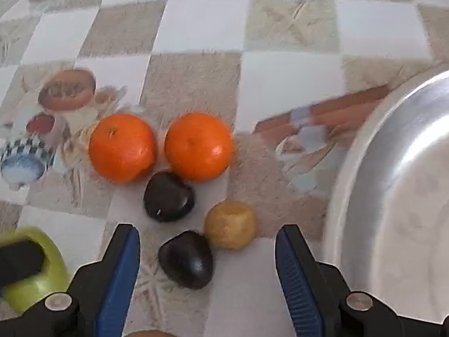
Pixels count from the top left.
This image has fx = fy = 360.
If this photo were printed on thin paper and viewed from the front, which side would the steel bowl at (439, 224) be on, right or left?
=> Right
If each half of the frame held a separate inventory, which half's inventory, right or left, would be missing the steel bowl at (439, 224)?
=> Left
